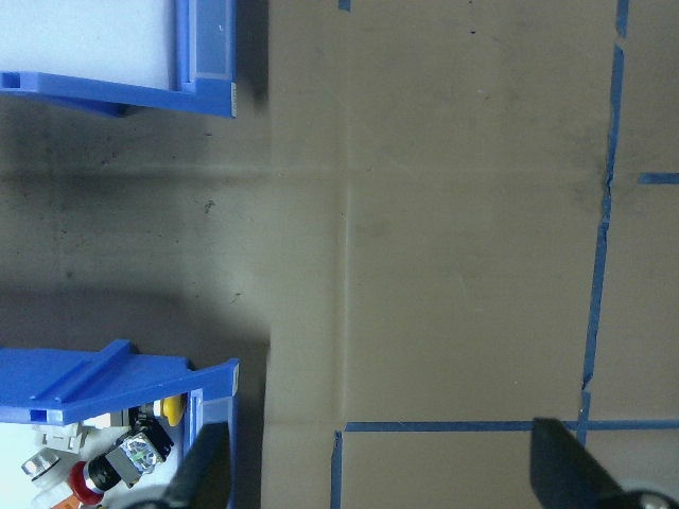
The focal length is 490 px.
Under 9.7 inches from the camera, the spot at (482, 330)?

no

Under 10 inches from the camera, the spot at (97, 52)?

no

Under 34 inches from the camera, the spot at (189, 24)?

yes

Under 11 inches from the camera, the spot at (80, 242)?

no

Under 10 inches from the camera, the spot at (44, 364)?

no

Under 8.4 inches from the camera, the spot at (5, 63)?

no

